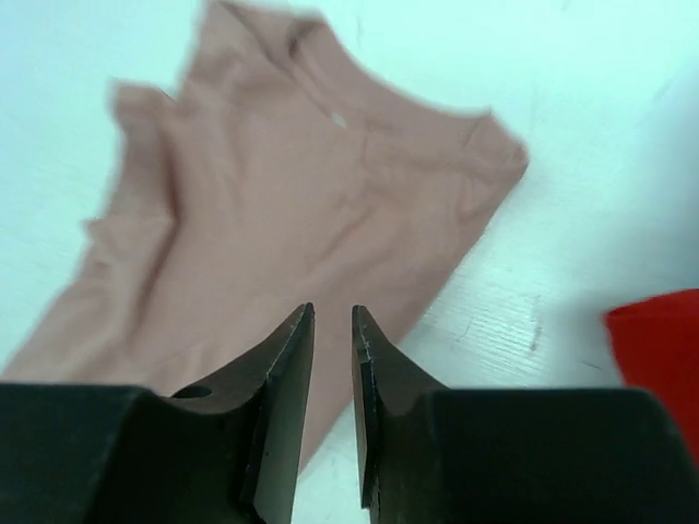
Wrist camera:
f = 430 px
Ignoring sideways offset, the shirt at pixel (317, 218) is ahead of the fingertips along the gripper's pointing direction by 12 centimeters.
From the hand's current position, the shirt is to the left.
